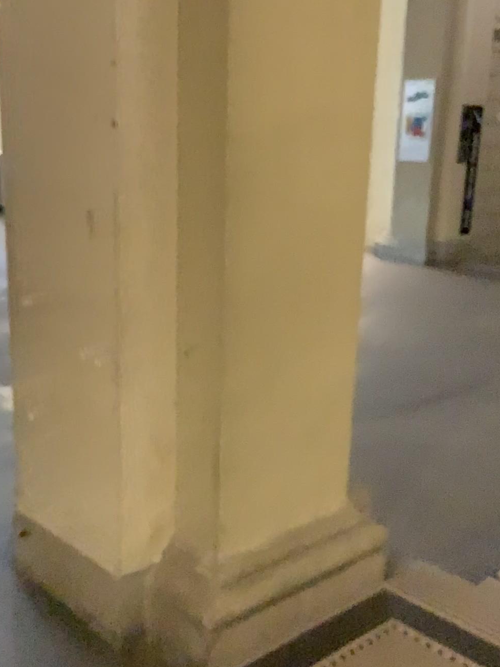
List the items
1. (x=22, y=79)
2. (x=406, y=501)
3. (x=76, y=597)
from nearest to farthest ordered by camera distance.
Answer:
(x=22, y=79) → (x=76, y=597) → (x=406, y=501)

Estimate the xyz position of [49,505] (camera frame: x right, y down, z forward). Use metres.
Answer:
(-0.59, 0.51, 2.45)

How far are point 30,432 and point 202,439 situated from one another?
2.04ft

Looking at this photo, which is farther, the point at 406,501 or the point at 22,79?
the point at 406,501

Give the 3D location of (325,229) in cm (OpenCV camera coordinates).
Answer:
(21, -28, 226)

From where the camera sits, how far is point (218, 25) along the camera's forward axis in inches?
75.6

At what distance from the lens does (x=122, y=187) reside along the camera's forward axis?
199 centimetres

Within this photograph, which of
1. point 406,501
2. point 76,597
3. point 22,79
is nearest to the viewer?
point 22,79

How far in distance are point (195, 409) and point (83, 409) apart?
31 centimetres

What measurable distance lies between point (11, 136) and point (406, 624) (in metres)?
1.78

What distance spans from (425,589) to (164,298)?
1259 millimetres

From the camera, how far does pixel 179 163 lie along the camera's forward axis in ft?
6.82

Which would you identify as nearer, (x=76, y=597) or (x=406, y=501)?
(x=76, y=597)

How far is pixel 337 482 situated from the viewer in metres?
2.52

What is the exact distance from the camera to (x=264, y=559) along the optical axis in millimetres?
2294

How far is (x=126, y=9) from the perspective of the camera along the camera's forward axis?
191 centimetres

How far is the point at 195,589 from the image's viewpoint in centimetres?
216

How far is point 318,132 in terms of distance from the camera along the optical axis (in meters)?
2.18

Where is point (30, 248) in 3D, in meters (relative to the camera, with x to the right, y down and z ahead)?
(-0.61, -0.24, 2.32)

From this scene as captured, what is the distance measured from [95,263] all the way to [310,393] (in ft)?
2.31

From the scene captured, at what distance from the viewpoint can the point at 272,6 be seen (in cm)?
199

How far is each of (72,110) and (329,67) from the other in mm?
659
